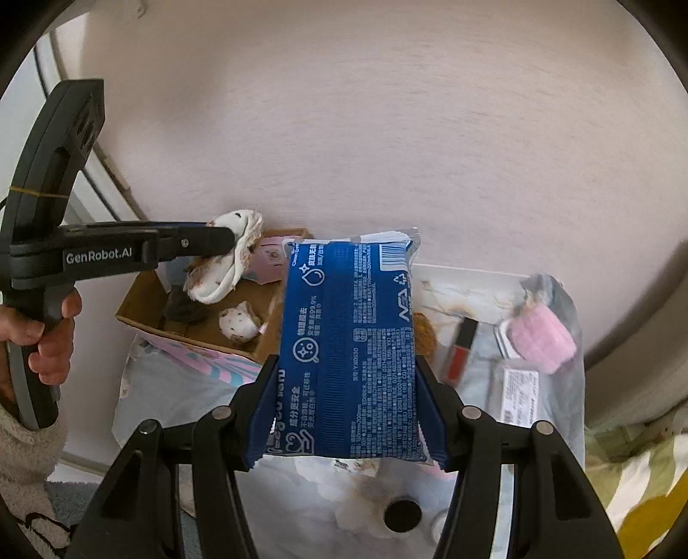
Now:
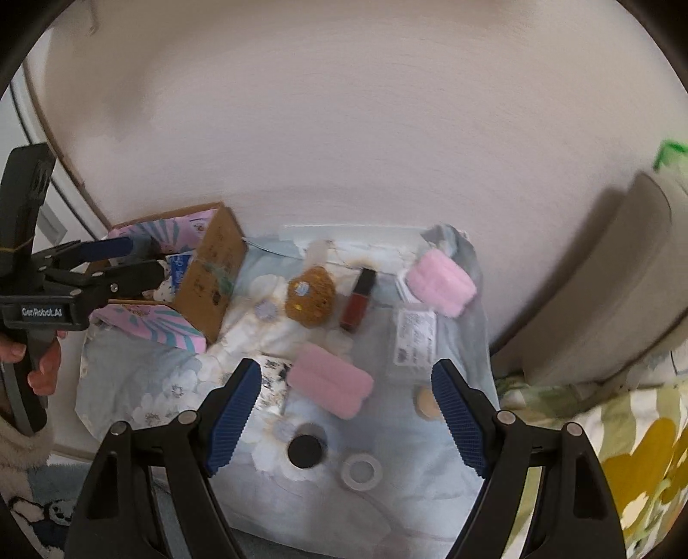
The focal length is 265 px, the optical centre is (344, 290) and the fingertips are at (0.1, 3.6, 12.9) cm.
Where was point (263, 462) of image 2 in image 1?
[348, 521]
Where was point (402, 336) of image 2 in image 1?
[508, 397]
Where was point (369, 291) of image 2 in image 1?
[470, 343]
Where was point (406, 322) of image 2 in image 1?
[512, 382]
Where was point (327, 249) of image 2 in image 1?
[423, 291]
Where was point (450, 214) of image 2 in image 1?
[551, 262]
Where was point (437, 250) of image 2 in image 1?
[540, 303]
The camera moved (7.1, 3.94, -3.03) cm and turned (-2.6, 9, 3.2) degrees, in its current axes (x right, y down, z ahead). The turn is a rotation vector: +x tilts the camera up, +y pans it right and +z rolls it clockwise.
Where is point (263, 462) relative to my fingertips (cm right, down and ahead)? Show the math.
In image 1: (348, 521)
Lens distortion: too large to triangulate
Depth ≈ 22.6 cm
Right of the camera ≈ -8.5 cm
Down from the camera ≈ 18.2 cm
From the fingertips = (right, down, depth) - fingertips = (-8.5, 18.2, 22.6) - (0.1, 3.6, 12.9) = (-8.6, 14.6, 9.7) cm
Would closing now pinch that exact spot? no
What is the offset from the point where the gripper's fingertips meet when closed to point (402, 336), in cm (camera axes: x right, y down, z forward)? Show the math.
In image 1: (508, 397)
Lens distortion: too large to triangulate
Depth ≈ 26.2 cm
Right of the camera ≈ 5.9 cm
Down from the camera ≈ 4.7 cm
From the fingertips = (right, down, depth) - fingertips = (5.9, 4.7, 26.2) - (0.1, 3.6, 12.9) = (5.8, 1.1, 13.3) cm
Would closing now pinch that exact spot? no
